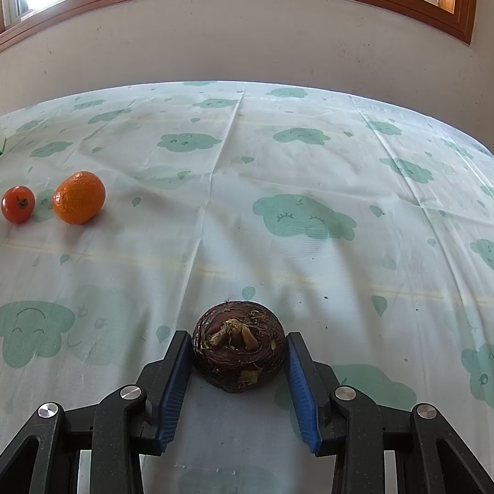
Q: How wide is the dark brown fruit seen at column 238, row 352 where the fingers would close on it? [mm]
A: I'd estimate 36 mm.
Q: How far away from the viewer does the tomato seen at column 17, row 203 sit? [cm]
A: Estimated at 17.3 cm.
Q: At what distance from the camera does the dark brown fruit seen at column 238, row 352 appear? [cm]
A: About 10.5 cm from the camera.
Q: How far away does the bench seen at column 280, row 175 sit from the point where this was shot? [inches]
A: The bench seen at column 280, row 175 sits about 8.6 in away.
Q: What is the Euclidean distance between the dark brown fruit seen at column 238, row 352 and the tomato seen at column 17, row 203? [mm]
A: I get 206 mm.
